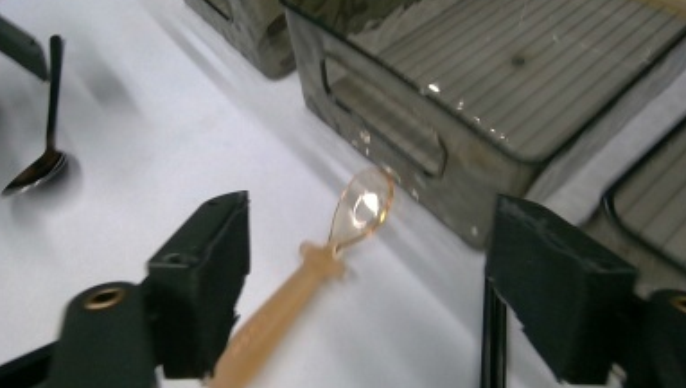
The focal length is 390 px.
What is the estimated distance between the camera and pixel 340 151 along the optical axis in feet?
0.774

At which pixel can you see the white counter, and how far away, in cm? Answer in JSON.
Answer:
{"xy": [114, 270], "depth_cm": 20.7}

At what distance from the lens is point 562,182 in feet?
0.678

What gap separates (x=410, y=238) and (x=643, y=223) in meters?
0.114

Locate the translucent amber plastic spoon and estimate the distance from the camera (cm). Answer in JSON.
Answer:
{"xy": [309, 288], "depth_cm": 18.5}

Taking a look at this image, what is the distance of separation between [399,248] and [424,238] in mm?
14

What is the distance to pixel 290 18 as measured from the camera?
198mm

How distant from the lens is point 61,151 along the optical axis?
0.831 ft

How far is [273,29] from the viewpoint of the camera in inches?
9.61

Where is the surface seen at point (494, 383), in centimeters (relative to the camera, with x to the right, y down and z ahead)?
(6.2, 7.7, 16.2)

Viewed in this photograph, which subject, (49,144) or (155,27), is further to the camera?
(155,27)

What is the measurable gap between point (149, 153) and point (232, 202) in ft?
0.632

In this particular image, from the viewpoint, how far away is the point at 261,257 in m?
0.204

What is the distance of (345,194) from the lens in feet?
0.720

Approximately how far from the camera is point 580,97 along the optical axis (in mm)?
243

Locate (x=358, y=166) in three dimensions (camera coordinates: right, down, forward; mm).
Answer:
(9, -16, 229)

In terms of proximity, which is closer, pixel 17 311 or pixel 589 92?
pixel 17 311

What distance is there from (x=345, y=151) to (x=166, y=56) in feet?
0.590

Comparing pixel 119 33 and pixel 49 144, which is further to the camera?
pixel 119 33
